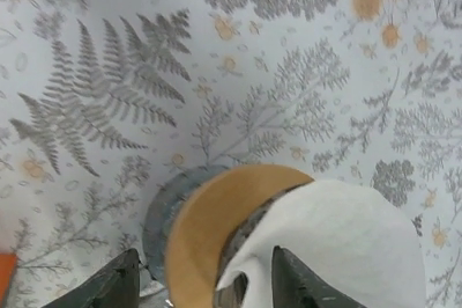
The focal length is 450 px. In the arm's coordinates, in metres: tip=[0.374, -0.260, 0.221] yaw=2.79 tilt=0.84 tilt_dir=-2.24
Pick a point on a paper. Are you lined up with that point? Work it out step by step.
Paper: at (350, 235)
Where the gripper would land if it went straight down: (116, 208)
Error right in the image ≈ 0.082 m
Error up in the image ≈ -0.001 m
Image right, in the arm's axes = (cos(yaw), sin(yaw)) = (cos(2.79), sin(2.79)) = (-0.939, 0.344)
Image up, in the arm's axes = (-sin(yaw), cos(yaw)) = (-0.344, -0.939)
Move = error right × image right + error up × image up = 0.082 × (-0.939, 0.344) + (-0.001) × (-0.344, -0.939) = (-0.077, 0.029) m
Goal = tip + move = (0.374, -0.260) + (-0.077, 0.029) = (0.297, -0.231) m
Length of the move = √((-0.077)² + 0.029²) = 0.082 m
Lined up (within 0.02 m)? 0.082 ≥ 0.02, so no
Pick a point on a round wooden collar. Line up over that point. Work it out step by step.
Round wooden collar: at (222, 204)
Where the gripper would land if it went straight down: (116, 208)
Error right in the image ≈ 0.044 m
Error up in the image ≈ 0.010 m
Image right, in the arm's axes = (cos(yaw), sin(yaw)) = (cos(2.79), sin(2.79)) = (-0.939, 0.344)
Image up, in the arm's axes = (-sin(yaw), cos(yaw)) = (-0.344, -0.939)
Move = error right × image right + error up × image up = 0.044 × (-0.939, 0.344) + 0.010 × (-0.344, -0.939) = (-0.045, 0.006) m
Goal = tip + move = (0.374, -0.260) + (-0.045, 0.006) = (0.329, -0.254) m
Length of the move = √((-0.045)² + 0.006²) = 0.045 m
Lined up already (within 0.02 m)? 0.045 ≥ 0.02, so no
